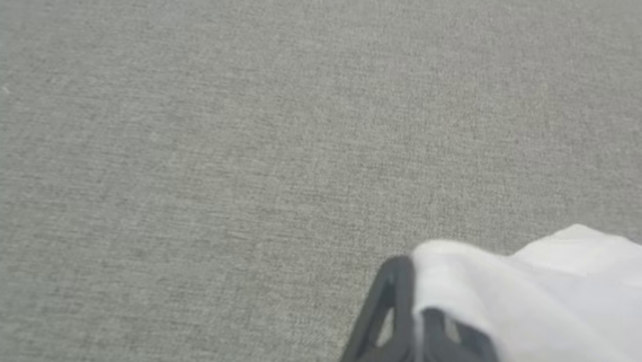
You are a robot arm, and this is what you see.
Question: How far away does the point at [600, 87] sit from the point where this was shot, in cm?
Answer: 25.9 centimetres

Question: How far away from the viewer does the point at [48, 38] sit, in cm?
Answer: 28.7 centimetres

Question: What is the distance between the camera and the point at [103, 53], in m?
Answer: 0.277 metres

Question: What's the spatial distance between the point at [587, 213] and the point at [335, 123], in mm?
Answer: 109 millimetres

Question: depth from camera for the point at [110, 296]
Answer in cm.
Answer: 18.1 centimetres

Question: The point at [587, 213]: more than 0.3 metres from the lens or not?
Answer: no

